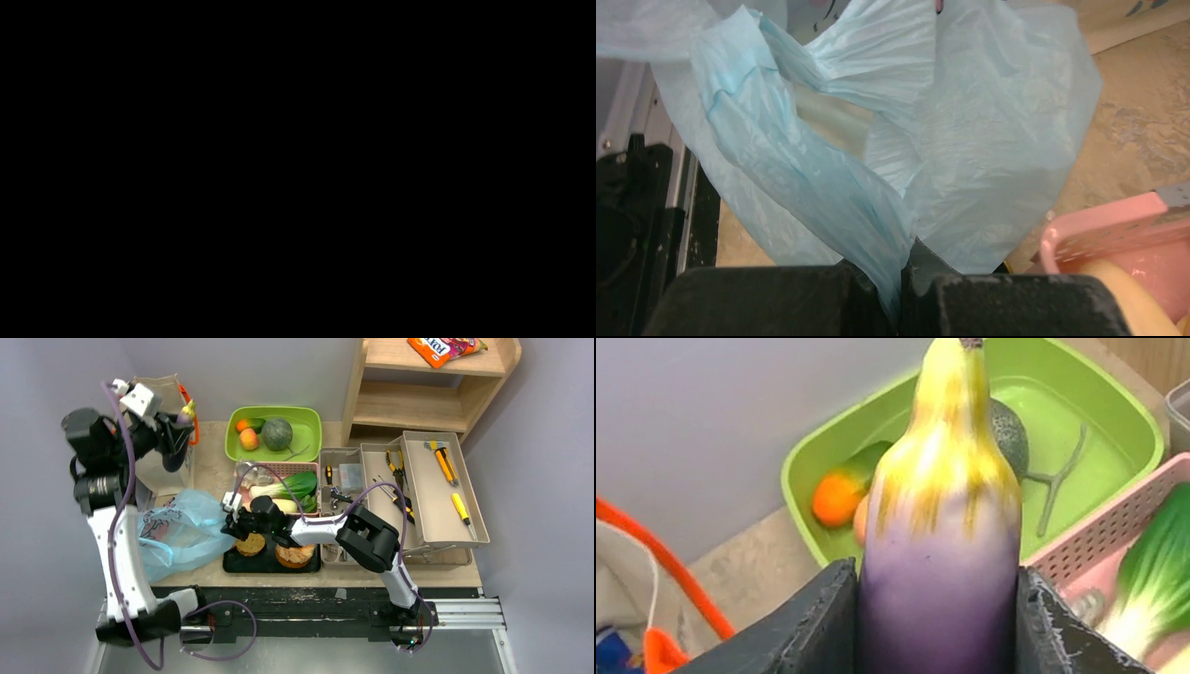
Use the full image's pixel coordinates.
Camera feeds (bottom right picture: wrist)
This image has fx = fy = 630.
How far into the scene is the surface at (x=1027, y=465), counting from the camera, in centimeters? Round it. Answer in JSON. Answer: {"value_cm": 64}
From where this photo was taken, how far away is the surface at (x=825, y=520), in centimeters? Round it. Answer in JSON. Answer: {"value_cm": 69}
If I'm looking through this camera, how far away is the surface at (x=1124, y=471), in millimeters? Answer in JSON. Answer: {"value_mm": 657}
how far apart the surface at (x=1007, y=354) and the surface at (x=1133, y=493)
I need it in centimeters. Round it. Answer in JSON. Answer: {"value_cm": 26}
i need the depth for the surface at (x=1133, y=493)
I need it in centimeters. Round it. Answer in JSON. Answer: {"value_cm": 56}
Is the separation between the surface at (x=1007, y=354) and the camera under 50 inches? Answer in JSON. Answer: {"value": true}
